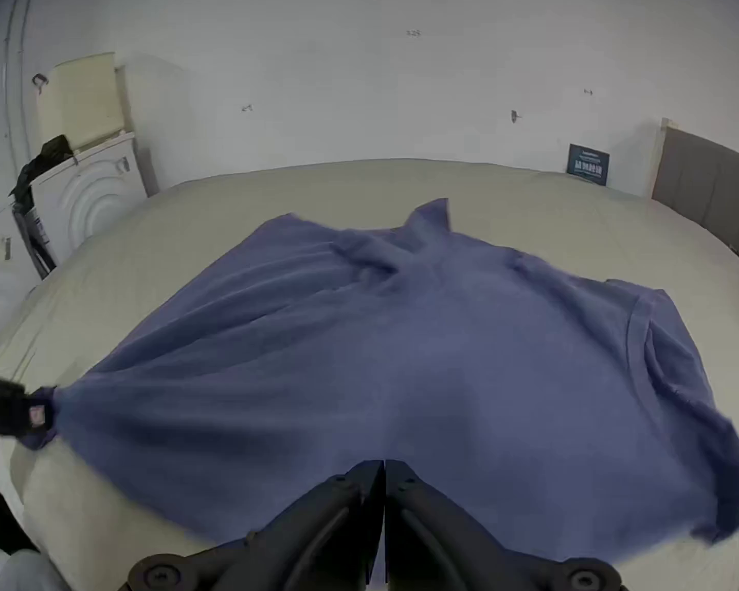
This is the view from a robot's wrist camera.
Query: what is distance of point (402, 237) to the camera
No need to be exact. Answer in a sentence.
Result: Relative to the camera, point (402, 237) sits at a depth of 348 millimetres.
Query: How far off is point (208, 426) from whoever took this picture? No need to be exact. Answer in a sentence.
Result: Relative to the camera, point (208, 426) sits at a depth of 171 millimetres.
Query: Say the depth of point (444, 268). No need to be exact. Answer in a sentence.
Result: The z-distance from the camera to point (444, 268) is 299 millimetres.
